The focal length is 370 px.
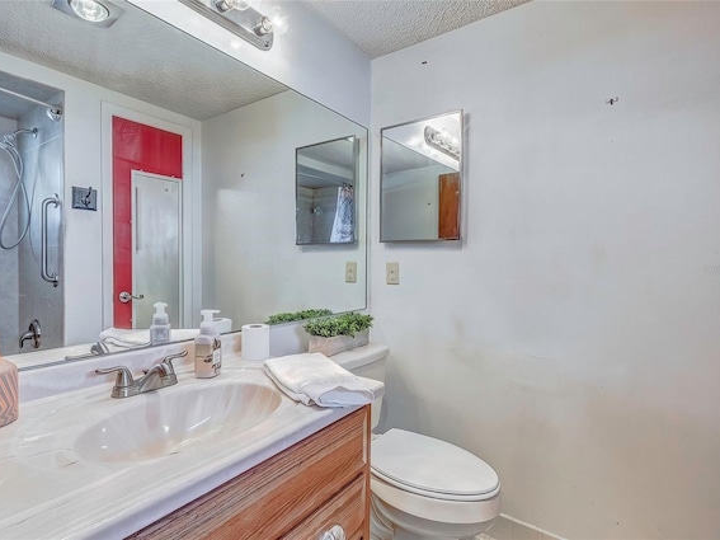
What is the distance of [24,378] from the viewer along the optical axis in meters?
0.76

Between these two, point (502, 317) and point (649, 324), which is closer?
point (649, 324)

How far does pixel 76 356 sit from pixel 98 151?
0.52 m

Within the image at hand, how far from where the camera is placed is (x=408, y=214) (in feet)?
5.50

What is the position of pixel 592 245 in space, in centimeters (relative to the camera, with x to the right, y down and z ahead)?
(80, -8, 131)

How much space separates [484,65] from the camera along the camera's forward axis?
1.51 m

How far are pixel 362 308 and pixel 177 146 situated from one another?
42.1 inches

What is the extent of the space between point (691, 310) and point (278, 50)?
5.34 feet

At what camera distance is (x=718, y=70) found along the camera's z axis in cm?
114

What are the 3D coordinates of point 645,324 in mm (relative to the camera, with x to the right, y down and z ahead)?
(927, 178, 1243)

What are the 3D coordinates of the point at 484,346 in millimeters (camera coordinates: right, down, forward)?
(503, 311, 1521)

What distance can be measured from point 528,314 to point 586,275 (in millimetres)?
236

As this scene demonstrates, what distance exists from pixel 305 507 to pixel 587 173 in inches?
53.1

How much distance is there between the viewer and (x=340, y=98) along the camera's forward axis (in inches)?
64.5

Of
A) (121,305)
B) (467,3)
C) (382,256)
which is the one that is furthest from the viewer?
(382,256)

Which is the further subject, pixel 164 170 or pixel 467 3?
pixel 467 3

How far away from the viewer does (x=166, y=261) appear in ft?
3.52

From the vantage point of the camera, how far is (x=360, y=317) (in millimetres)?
1620

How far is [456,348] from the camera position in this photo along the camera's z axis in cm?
158

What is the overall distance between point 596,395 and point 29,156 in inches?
70.2

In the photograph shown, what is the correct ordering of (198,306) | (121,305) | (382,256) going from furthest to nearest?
(382,256) → (198,306) → (121,305)

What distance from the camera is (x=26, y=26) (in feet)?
2.58

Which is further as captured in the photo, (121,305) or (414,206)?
(414,206)
